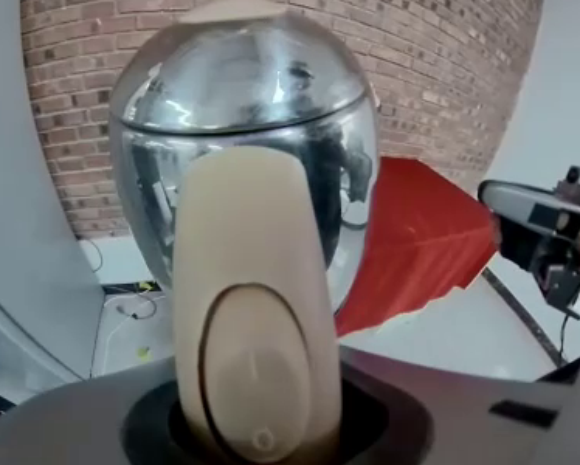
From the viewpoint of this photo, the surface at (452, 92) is 102 centimetres away.
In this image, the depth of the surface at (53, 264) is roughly 60 centimetres.
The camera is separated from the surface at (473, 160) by 145 centimetres.
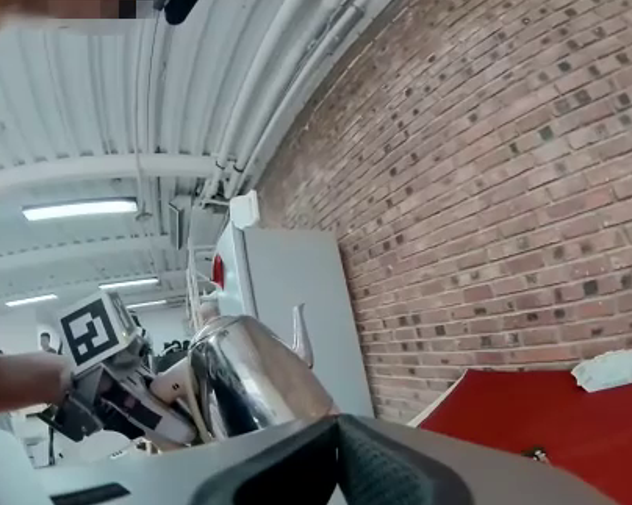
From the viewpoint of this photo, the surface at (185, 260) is 389 centimetres away.
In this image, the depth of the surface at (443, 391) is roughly 77 centimetres.
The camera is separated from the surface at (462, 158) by 76 centimetres.
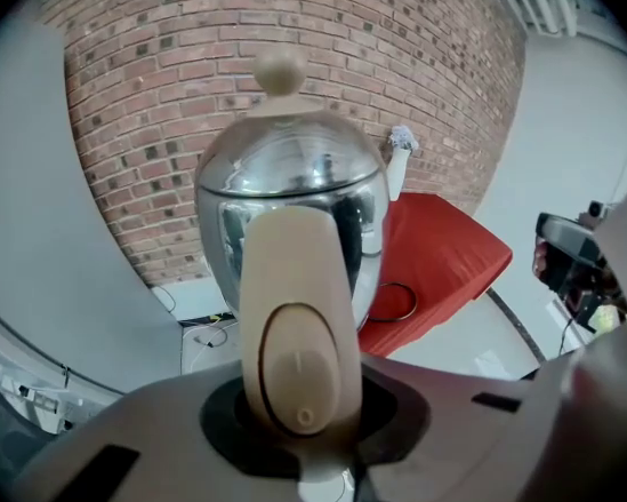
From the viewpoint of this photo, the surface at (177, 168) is 47 centimetres away.
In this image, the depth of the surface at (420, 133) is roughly 71 centimetres.
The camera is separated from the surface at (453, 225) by 67 centimetres.
